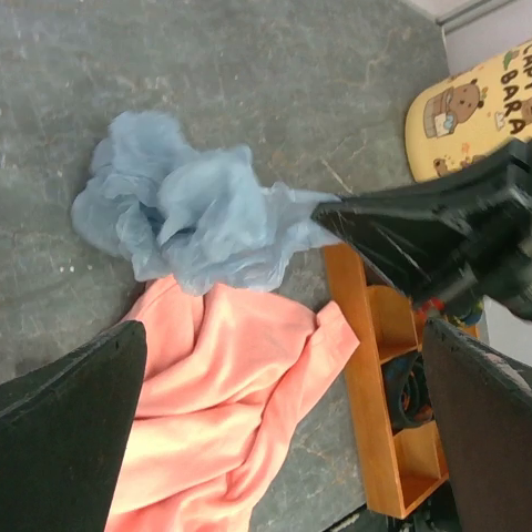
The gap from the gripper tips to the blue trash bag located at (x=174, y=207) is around 0.175 metres.
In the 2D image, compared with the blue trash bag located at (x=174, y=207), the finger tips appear lower.
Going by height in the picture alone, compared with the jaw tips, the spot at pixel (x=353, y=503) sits lower.
